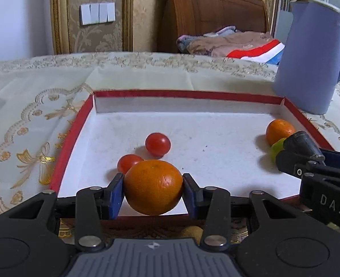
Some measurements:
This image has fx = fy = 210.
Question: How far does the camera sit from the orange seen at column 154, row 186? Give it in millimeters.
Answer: Maybe 128 millimeters.

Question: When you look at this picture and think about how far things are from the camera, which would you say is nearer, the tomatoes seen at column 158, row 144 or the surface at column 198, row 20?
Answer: The tomatoes seen at column 158, row 144, by the look of it.

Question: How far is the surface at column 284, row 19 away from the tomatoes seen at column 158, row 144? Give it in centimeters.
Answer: It's about 382.4 centimeters.

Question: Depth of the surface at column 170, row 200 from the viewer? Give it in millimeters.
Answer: Roughly 130 millimeters.

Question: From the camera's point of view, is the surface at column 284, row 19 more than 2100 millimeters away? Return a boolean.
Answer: true

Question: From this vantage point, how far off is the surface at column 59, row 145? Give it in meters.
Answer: Roughly 0.236 meters from the viewpoint.

